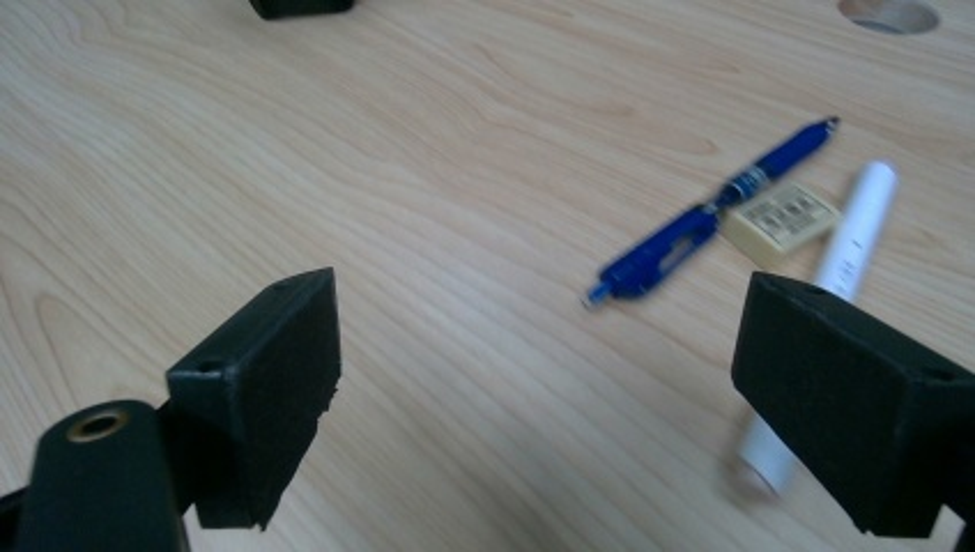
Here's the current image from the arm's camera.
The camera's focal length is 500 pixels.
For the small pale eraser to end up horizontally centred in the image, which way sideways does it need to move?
left
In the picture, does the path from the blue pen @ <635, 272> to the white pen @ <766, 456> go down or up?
down
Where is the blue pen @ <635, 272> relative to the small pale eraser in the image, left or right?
left
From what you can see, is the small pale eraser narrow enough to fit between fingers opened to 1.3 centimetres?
No
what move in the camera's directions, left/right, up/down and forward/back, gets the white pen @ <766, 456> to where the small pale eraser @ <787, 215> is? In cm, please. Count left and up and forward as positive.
[-3.3, +6.8, +4.7]
